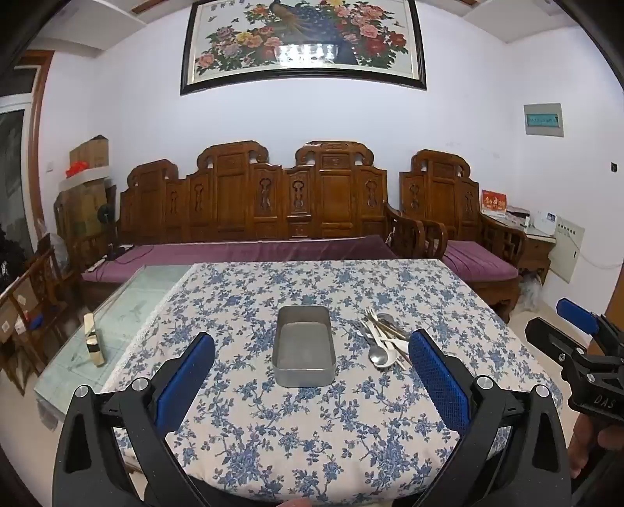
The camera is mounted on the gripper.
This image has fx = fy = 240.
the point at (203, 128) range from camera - 1.39 meters
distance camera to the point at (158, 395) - 0.06 meters
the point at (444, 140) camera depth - 1.42 meters
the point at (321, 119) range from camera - 1.40 meters
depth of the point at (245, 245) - 1.45 meters
